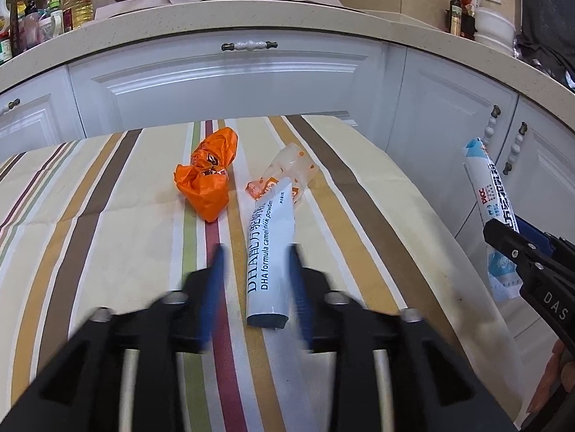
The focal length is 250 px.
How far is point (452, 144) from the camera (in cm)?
45.3
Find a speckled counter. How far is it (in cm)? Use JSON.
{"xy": [256, 21], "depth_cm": 42.0}
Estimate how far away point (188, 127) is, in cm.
39.7
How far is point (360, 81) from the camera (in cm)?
60.1
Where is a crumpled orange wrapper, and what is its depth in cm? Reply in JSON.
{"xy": [208, 175], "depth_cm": 21.6}
